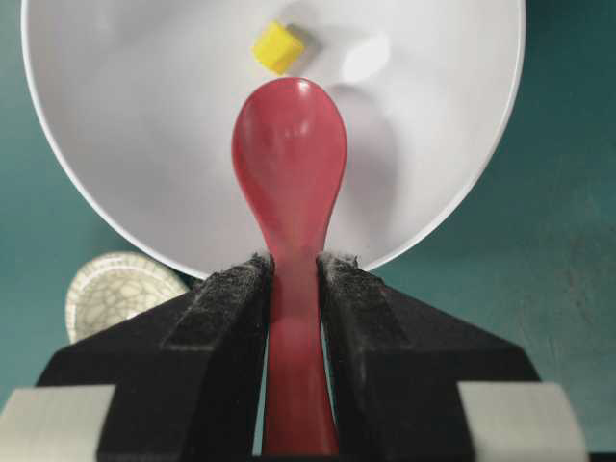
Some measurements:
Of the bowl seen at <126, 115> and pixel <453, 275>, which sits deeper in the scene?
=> Pixel <453, 275>.
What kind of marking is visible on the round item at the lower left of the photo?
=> A net-like pattern of lines
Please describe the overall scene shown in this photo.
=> A gripper with dark fingers holds a red spoon over a large white bowl that contains a small yellow piece. A round, cream-coloured item with a patterned surface is partly visible at the lower left. Everything rests on a dark green-blue surface.
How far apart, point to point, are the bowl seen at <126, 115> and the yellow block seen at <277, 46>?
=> 0.056 m.
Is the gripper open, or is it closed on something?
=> Closed on a red utensil
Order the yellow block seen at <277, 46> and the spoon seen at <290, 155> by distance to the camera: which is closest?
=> The spoon.
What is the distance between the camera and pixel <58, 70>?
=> 0.197 m.
